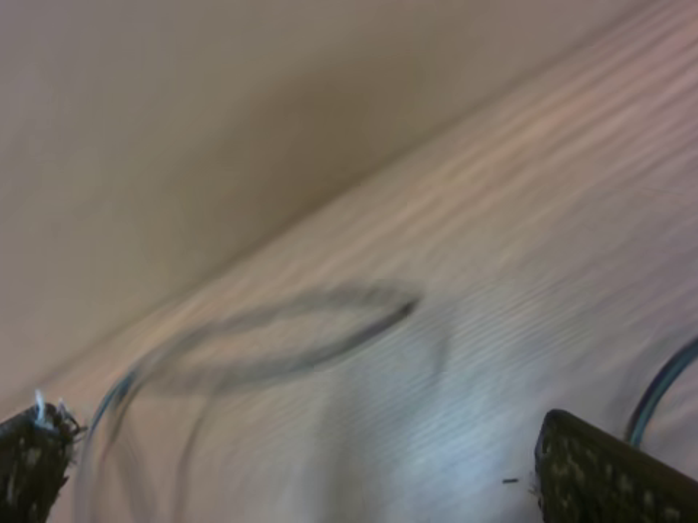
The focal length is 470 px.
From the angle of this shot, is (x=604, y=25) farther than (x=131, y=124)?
Yes

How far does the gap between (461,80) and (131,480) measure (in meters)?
0.265

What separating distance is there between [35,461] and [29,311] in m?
0.181

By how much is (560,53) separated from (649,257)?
125 mm

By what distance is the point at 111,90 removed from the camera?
16.5 centimetres

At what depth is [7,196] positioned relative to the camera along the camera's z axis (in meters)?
0.174

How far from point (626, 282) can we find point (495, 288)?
5.1 centimetres

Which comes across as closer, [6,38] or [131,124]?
[6,38]

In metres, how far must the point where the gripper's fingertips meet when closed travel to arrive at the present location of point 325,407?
0.127

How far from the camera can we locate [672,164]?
0.219 meters

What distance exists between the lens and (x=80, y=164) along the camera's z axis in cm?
18.0

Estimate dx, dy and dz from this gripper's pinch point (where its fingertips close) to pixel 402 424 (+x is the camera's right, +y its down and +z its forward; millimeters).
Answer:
(30, 35, 110)

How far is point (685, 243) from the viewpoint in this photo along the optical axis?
0.669 feet

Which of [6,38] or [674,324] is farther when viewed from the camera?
[674,324]

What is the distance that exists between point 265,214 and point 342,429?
11.6 cm

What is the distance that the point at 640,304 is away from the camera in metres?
0.198

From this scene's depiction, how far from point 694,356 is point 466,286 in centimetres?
8.7

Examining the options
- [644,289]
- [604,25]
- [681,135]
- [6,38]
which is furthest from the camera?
[604,25]

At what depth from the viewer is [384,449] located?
202 mm

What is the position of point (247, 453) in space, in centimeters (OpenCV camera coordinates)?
(-4.7, 9.0, 21.7)

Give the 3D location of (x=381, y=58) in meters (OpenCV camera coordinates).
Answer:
(0.014, -0.092, 0.215)

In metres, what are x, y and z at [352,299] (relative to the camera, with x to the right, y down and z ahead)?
(0.001, 0.019, 0.235)

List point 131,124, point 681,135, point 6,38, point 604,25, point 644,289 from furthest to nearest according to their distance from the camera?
point 604,25, point 681,135, point 644,289, point 131,124, point 6,38

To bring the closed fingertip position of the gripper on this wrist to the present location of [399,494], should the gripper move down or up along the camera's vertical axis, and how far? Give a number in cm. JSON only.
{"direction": "down", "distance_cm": 6.0}

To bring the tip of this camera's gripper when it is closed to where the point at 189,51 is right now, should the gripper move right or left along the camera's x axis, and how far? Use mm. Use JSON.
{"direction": "left", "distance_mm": 51}

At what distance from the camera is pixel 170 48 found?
0.540ft

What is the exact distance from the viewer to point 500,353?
0.205 metres
